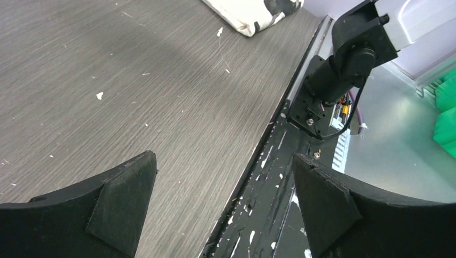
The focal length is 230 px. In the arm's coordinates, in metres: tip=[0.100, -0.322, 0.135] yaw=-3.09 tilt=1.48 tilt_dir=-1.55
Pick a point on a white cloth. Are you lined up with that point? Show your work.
White cloth: pixel (250, 15)
Where the gripper would land if lowered straight down: (184, 207)
Offset right in the picture: about 0.077 m
Offset up in the picture: about 0.341 m
Picture right, in the arm's axes = (cos(yaw), sin(yaw)) = (cos(-3.09), sin(-3.09)) = (-0.999, -0.052)
Picture up, in the arm's axes = (-sin(yaw), cos(yaw)) = (0.052, -0.999)
Move = offset right * picture right + offset up * picture up = 0.077 * (-0.999, -0.052) + 0.341 * (0.052, -0.999) = (-0.059, -0.345) m
Goal = tip + move = (0.100, -0.322) + (-0.059, -0.345) = (0.041, -0.667) m
Distance to move = sqrt((-0.059)^2 + (-0.345)^2) = 0.350 m
Lined up (within 0.02 m)? 0.350 >= 0.02, so no
